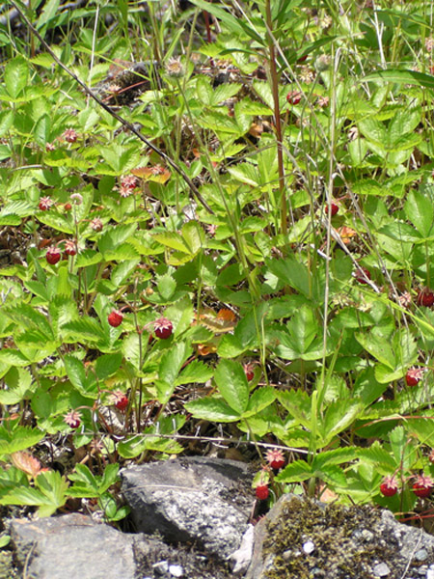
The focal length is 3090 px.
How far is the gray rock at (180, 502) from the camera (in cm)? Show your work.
Edge pixels: (124, 498), (254, 498)
True size: about 7.7 cm
Apparent size = 254 - 124 = 130 px
Distance from the camera = focal length * true size / apparent size = 3090 * 7.7 / 130 = 183.0 cm
